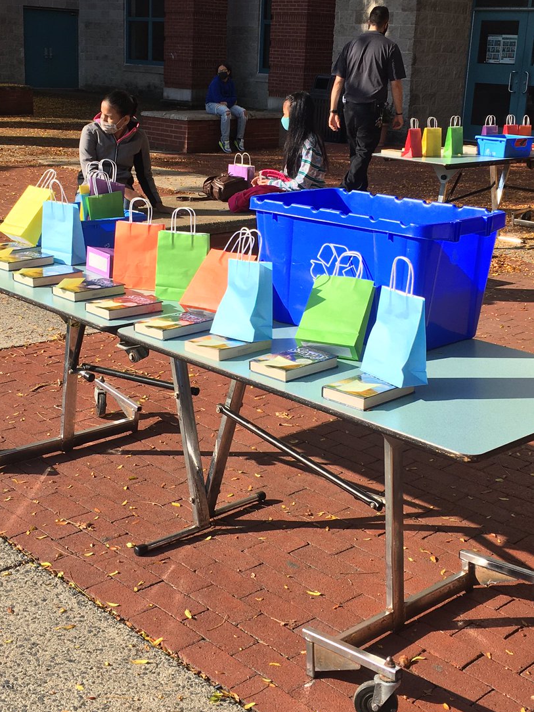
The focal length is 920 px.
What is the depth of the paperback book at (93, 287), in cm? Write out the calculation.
Edges: (52, 292), (123, 284)
Physical size ≈ 28.0 cm
Size in pixels = sqrt((123 - 52)^2 + (292 - 284)^2) = 71 px
Distance from the camera = focal length * physical size / size in pixels = 920 * 28.0 / 71 = 362.8 cm
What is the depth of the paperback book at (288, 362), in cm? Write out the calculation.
Edges: (254, 373), (334, 355)
Physical size ≈ 25.8 cm
Size in pixels = sqrt((334 - 254)^2 + (373 - 355)^2) = 82 px
Distance from the camera = focal length * physical size / size in pixels = 920 * 25.8 / 82 = 289.5 cm
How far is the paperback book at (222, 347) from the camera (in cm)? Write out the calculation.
Edges: (186, 341), (267, 349)
Physical size ≈ 27.2 cm
Size in pixels = sqrt((267 - 186)^2 + (349 - 341)^2) = 81 px
Distance from the camera = focal length * physical size / size in pixels = 920 * 27.2 / 81 = 308.9 cm
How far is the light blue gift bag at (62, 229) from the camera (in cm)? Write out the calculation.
Edges: (63, 200), (62, 264)
Physical size ≈ 28.2 cm
Size in pixels = sqrt((63 - 62)^2 + (264 - 200)^2) = 64 px
Distance from the camera = focal length * physical size / size in pixels = 920 * 28.2 / 64 = 405.4 cm
